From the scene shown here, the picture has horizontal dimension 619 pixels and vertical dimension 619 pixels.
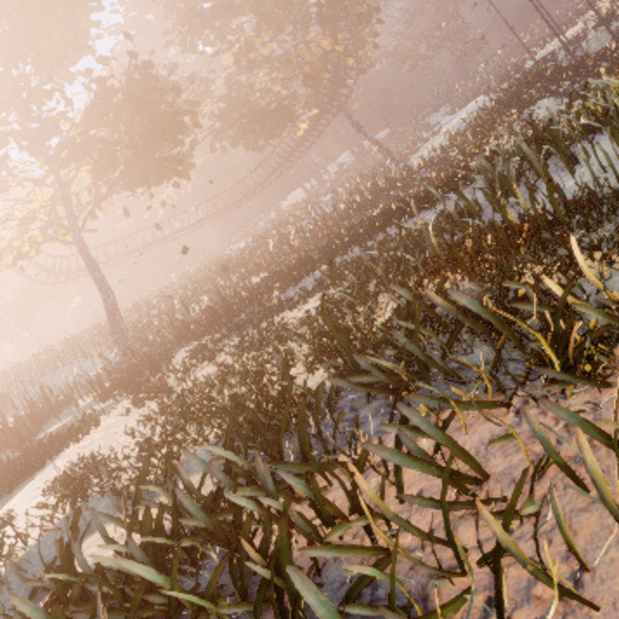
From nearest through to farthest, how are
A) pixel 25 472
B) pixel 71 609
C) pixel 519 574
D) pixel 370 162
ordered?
pixel 519 574
pixel 71 609
pixel 25 472
pixel 370 162

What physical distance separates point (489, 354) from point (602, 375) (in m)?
1.41

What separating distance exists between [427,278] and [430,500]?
19.7 feet

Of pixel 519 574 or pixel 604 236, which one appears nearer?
pixel 519 574

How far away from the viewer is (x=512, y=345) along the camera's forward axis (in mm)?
5289

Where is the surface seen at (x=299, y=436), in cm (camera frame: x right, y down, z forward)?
(-9, 119, 549)

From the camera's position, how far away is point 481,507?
267 centimetres

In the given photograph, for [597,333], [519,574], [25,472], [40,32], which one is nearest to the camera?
[519,574]

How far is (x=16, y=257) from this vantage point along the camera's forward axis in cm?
2325

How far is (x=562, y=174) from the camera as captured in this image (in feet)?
33.6

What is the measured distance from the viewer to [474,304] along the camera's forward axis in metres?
4.90

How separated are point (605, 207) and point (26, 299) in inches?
2035

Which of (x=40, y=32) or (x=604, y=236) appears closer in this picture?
(x=604, y=236)

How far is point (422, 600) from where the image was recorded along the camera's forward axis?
3172 mm

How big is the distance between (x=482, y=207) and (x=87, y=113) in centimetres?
1440

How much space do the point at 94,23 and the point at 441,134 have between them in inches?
1259

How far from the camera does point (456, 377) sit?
5.22 metres

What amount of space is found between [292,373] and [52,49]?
57.9 ft

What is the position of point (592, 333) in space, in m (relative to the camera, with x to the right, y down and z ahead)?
(2.02, 0.16, 3.93)

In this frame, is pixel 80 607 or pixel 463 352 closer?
pixel 80 607

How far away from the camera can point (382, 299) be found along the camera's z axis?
999cm

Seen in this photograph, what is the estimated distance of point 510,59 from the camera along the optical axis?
59730 millimetres

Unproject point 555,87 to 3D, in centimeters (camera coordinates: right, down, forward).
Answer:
(1176, -1064, 2529)
